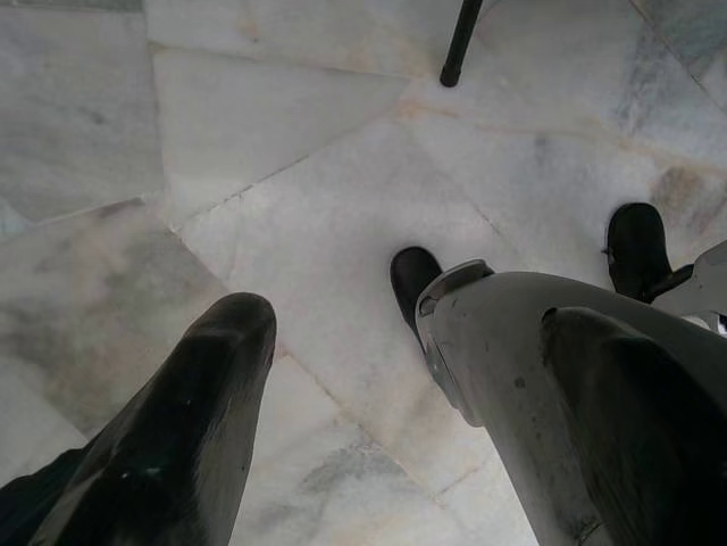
> How far is the floor seen at <318, 171> from where the picture was taken? Use m. Return JSON.
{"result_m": 0.621}
> What's the length of the vector from the floor seen at <318, 171> to the point at <609, 188>? Use m. Return JSON.
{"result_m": 0.394}
> Camera distance of the point at <362, 291>? Use m. Return JSON.
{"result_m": 0.636}
> Between the point at <214, 74> and the point at <344, 345>, how far is it? Use m. Return JSON.
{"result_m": 0.401}
